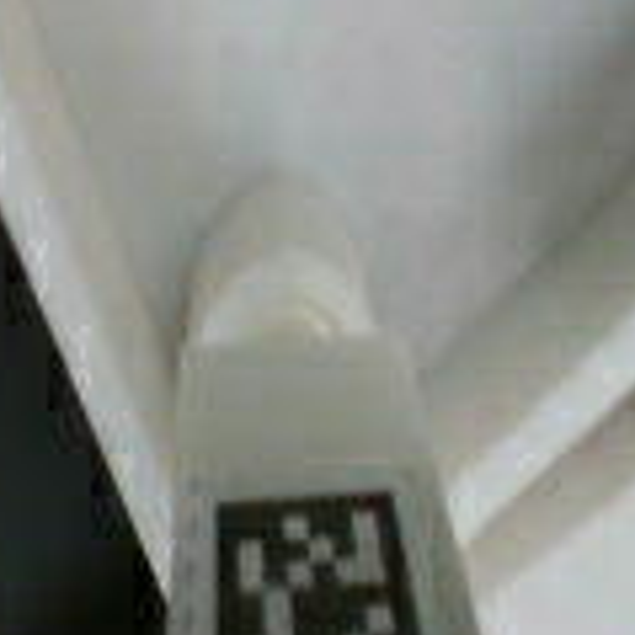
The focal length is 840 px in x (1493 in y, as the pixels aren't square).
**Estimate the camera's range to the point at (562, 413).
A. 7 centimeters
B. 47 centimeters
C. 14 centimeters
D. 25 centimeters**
C

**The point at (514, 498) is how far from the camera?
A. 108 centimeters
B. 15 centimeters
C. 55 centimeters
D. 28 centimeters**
B

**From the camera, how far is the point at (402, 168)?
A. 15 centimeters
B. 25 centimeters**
A

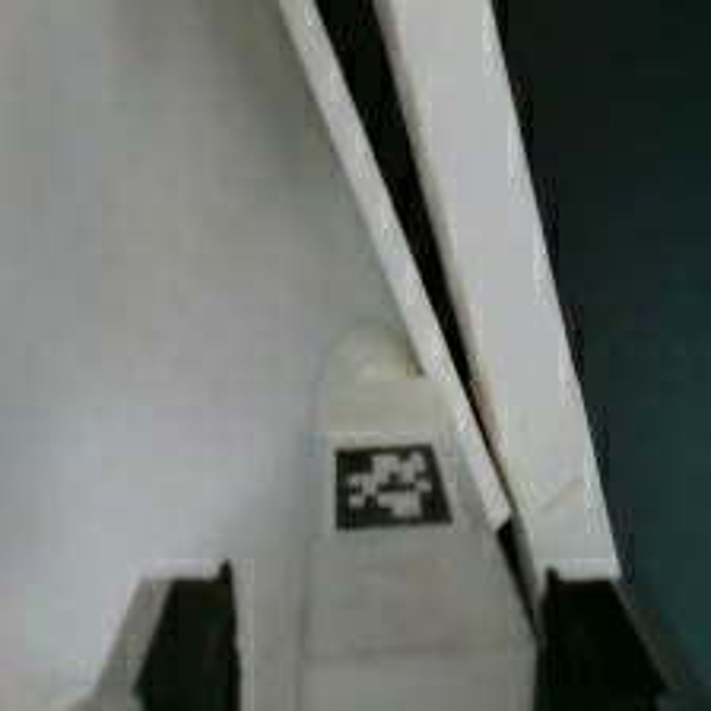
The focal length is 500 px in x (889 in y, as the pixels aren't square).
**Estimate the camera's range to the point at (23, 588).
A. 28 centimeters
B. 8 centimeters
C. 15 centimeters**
C

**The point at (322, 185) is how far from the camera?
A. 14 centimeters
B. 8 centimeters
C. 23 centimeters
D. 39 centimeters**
A

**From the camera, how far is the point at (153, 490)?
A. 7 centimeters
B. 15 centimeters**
B

